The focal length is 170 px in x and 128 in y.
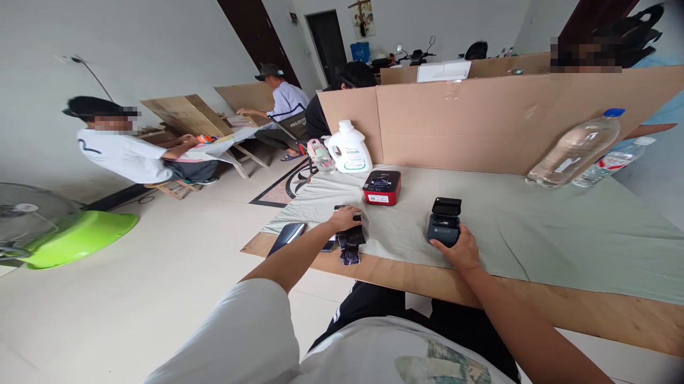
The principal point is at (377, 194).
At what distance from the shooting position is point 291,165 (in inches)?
81.11

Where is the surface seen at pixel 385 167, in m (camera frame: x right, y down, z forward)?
(0.041, -0.179, 0.829)

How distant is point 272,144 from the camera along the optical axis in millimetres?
1822

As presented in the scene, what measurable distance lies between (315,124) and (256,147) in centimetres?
112.0

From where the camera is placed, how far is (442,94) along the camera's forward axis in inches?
21.43

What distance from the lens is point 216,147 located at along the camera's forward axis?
4.801 ft

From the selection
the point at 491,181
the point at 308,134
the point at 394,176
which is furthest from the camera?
the point at 308,134

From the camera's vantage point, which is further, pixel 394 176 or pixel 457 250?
pixel 394 176

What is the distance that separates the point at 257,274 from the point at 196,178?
2434mm

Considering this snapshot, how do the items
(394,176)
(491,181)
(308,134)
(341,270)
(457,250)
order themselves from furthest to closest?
1. (308,134)
2. (491,181)
3. (394,176)
4. (341,270)
5. (457,250)

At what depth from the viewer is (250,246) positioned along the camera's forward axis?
1.828ft

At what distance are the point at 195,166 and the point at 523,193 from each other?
8.444ft

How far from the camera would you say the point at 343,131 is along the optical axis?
65.7cm

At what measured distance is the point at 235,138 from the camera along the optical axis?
1.586m

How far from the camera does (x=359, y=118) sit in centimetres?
69.1

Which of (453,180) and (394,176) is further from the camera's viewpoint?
(453,180)

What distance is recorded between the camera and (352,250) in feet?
1.580

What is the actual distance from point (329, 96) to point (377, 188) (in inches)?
18.88

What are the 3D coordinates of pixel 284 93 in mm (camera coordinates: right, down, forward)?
(-836, -1203, 1505)

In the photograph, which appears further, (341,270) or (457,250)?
(341,270)

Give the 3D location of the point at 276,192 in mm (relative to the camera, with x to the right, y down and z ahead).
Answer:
(-964, -30, 1589)

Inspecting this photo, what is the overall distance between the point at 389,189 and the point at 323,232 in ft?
0.919

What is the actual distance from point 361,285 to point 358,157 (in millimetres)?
624
